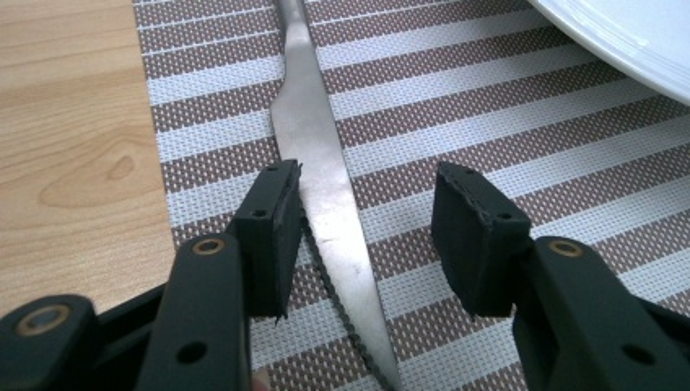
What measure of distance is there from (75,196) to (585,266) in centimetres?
13.4

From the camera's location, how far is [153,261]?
10.3 centimetres

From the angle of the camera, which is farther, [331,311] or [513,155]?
[513,155]

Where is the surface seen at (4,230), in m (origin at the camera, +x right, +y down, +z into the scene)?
(-0.099, 0.010, 0.102)

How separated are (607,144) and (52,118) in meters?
0.20

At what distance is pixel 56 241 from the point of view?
4.04 inches

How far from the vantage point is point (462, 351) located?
0.332 feet

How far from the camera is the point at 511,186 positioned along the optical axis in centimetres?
12.3

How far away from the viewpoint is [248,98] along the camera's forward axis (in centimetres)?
12.6

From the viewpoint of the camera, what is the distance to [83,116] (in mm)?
118

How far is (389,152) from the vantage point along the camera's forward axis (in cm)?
12.3

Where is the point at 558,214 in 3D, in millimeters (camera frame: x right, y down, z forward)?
(73, 6, 120)

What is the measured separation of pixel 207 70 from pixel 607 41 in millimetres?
133

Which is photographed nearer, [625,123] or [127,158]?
[127,158]

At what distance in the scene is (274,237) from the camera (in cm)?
7.3

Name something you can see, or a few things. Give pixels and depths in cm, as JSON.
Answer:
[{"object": "striped placemat", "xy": [505, 123], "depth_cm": 13.3}, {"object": "white plate", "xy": [627, 38], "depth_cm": 11.7}, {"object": "knife", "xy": [314, 153], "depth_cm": 11.9}]

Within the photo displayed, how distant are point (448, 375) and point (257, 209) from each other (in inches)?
2.79

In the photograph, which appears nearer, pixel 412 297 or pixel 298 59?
pixel 412 297
